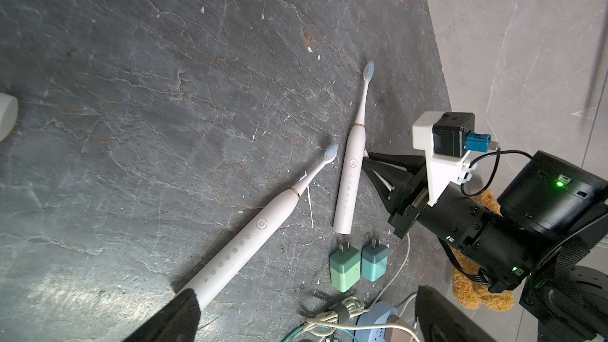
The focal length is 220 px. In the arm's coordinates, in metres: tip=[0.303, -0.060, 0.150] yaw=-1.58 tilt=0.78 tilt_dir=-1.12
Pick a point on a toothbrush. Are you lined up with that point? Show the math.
Toothbrush: at (355, 147)
Going straight down, the gripper lands at: (204, 220)
Offset right in the image: about 0.183 m
Offset up in the image: about 0.057 m
Image right, in the arm's axes = (cos(yaw), sin(yaw)) = (cos(-1.58), sin(-1.58)) = (-0.009, -1.000)
Image up, in the arm's axes = (-sin(yaw), cos(yaw)) = (1.000, -0.009)
Move = offset right * image right + offset up * image up = 0.183 * (-0.009, -1.000) + 0.057 * (1.000, -0.009) = (0.055, -0.184) m
Target = tip + move = (0.303, -0.060) + (0.055, -0.184) = (0.358, -0.244) m
Length of the move = sqrt(0.055^2 + (-0.184)^2) = 0.192 m
Lined up (within 0.02 m)? 0.192 >= 0.02, so no
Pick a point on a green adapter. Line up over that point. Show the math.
Green adapter: at (346, 258)
Going straight down, the gripper lands at: (204, 220)
Offset right in the image: about 0.171 m
Offset up in the image: about -0.084 m
Image right, in the arm's axes = (cos(yaw), sin(yaw)) = (cos(-1.58), sin(-1.58)) = (-0.009, -1.000)
Image up, in the arm's axes = (-sin(yaw), cos(yaw)) = (1.000, -0.009)
Move = offset right * image right + offset up * image up = 0.171 * (-0.009, -1.000) + (-0.084) * (1.000, -0.009) = (-0.086, -0.170) m
Target = tip + move = (0.303, -0.060) + (-0.086, -0.170) = (0.217, -0.230) m
Length of the move = sqrt((-0.086)^2 + (-0.170)^2) = 0.191 m
Lined up to begin with (within 0.02 m)? 0.191 >= 0.02, so no
